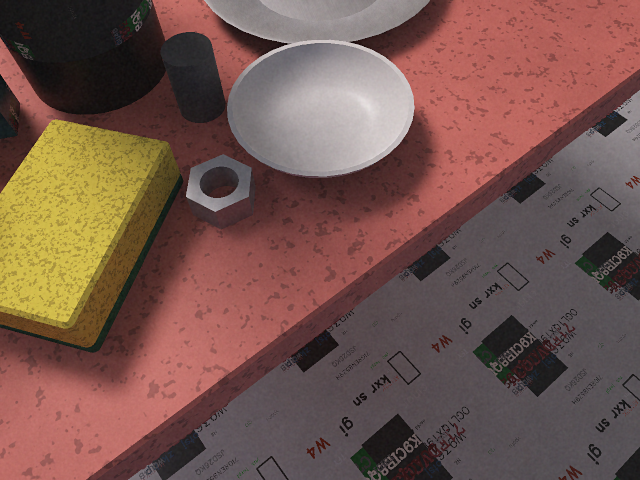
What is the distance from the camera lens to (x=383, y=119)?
313 mm

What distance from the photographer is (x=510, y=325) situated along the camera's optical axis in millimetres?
965

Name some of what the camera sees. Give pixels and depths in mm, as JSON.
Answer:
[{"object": "sponge", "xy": [80, 230], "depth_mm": 250}, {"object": "bowl", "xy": [320, 108], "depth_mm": 324}]

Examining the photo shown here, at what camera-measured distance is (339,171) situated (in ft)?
0.904

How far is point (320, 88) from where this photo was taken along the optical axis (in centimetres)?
33.2

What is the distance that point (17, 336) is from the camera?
25.9cm

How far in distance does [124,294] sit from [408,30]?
24.7 centimetres

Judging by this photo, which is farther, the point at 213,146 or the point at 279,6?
the point at 279,6

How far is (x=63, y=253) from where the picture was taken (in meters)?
0.244

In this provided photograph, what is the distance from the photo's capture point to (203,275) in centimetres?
27.3

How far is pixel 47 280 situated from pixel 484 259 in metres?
0.905

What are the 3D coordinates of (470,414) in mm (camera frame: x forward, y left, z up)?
(888, -244, -283)

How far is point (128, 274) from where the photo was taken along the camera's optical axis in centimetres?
26.5

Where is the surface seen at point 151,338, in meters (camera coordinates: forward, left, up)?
(0.257, 0.079, -0.046)

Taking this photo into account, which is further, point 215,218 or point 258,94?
point 258,94

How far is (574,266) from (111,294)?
95.8cm

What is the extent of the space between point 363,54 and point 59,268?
0.203 meters

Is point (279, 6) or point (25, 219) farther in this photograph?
point (279, 6)
